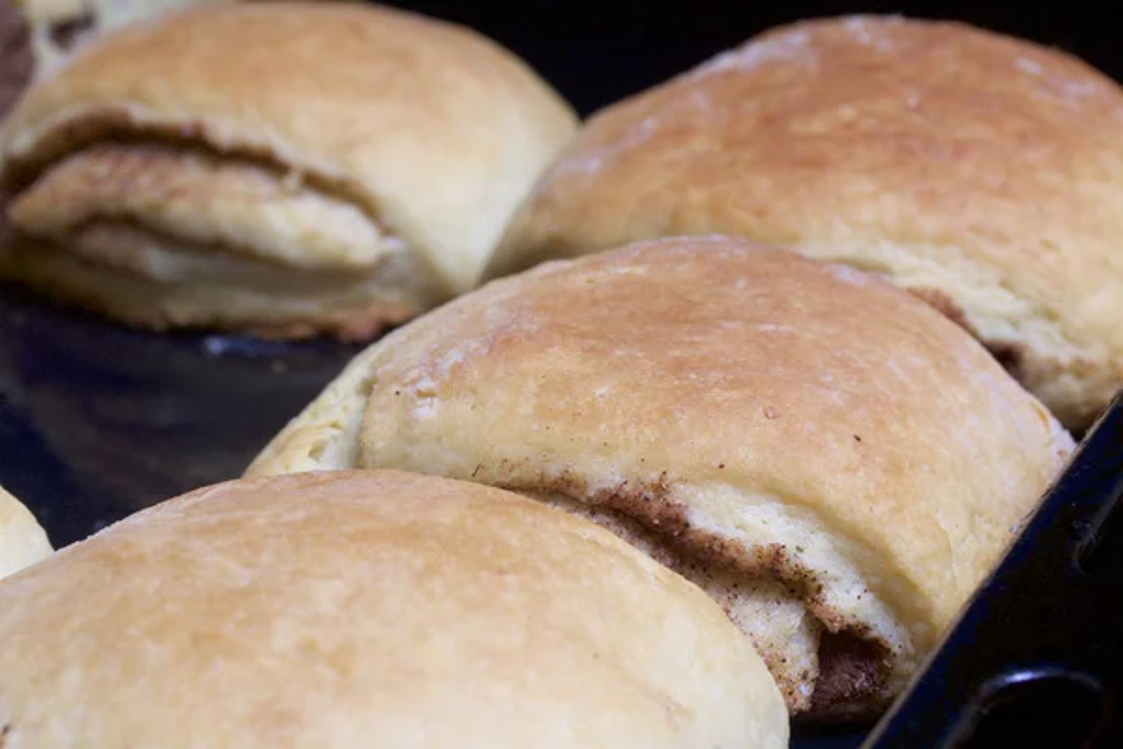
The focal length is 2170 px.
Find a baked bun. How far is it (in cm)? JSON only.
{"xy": [721, 440], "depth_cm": 24.9}
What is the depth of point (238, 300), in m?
0.367
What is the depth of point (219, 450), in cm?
33.7
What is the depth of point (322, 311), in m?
0.368
